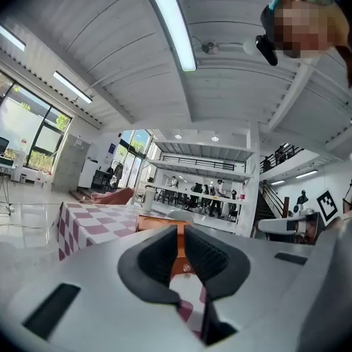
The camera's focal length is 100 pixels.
Q: what depth is the box at [160, 221] at
(Unit: m)
A: About 0.42 m.
Q: Need the camera-distance difference: the spot at [111, 154] minus the spot at [207, 153]. (Unit: m)
A: About 2.43 m.
Q: How far off is the spot at [170, 127] from whoever took this picture (m)?
A: About 2.65 m.
Q: What's the depth to the spot at [111, 236] (m)?
A: About 0.31 m.
